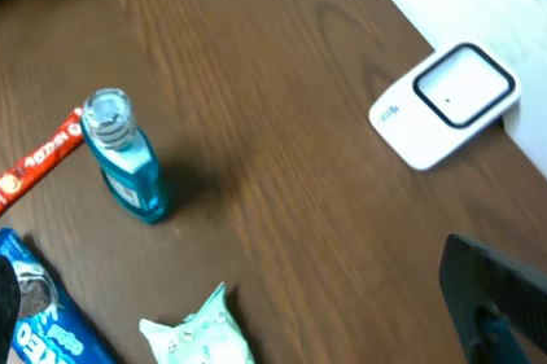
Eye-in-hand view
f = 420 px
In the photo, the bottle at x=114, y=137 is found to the left of the gripper.
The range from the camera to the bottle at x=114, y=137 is 28 centimetres.
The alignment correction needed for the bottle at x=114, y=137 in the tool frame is 7 centimetres to the left and 5 centimetres down.
